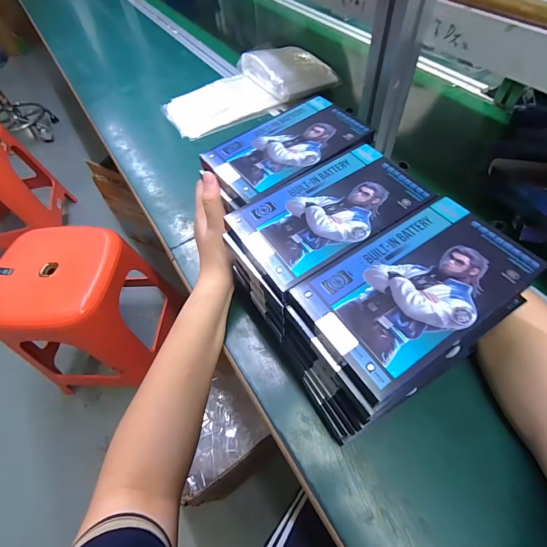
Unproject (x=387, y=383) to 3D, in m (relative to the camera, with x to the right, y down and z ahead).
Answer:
(0.070, 0.067, 0.192)

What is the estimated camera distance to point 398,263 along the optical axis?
23.8 centimetres

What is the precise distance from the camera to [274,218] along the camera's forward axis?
27.5cm

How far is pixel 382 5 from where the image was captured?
31.6cm

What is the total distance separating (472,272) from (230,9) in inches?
56.21

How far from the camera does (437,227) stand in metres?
0.253

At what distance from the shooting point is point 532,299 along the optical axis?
29.1 centimetres

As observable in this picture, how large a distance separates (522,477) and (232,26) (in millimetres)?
1496

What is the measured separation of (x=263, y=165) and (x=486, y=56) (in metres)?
0.236

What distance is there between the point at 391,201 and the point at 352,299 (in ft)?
0.349

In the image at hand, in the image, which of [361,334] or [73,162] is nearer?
[361,334]

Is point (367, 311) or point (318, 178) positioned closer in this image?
point (367, 311)

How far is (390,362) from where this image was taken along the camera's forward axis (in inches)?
7.83

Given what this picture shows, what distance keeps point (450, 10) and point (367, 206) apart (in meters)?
0.219

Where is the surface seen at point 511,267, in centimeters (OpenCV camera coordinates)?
(17.4, -0.5, 22.9)

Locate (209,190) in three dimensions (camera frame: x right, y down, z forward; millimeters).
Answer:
(-65, -85, 319)

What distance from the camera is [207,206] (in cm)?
32.2

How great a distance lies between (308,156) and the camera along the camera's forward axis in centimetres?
31.6

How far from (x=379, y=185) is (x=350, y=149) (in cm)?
5.9

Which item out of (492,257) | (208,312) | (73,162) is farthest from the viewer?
(73,162)

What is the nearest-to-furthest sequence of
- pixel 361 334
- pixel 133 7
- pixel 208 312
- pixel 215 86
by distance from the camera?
1. pixel 361 334
2. pixel 208 312
3. pixel 215 86
4. pixel 133 7

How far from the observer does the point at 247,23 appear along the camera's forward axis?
3.862ft

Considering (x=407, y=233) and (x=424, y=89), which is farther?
(x=424, y=89)
